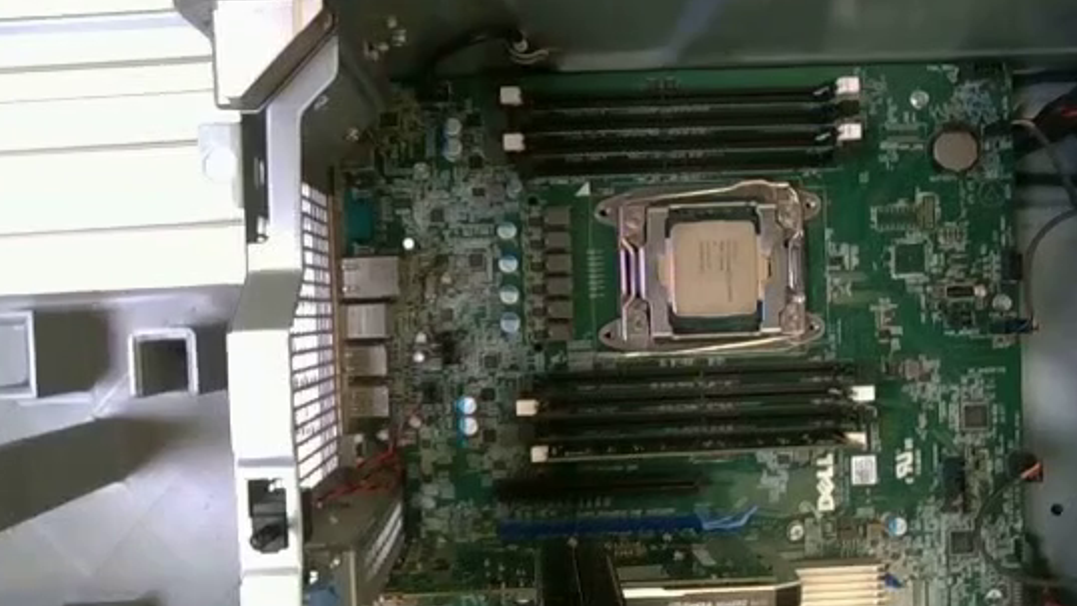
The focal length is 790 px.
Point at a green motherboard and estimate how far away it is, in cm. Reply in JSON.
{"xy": [781, 459], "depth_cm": 35.8}
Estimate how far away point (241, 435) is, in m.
0.209
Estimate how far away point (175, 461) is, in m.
0.374
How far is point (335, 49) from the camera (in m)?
0.223
